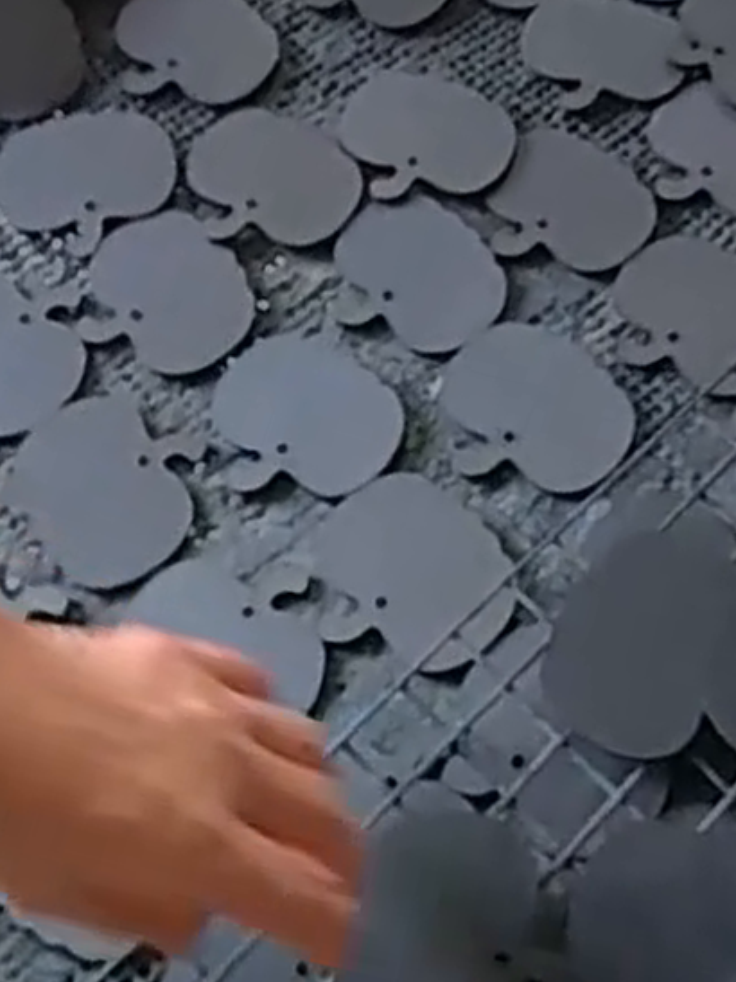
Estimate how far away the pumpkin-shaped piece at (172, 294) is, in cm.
55.5
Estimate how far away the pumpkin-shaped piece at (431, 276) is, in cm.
56.0
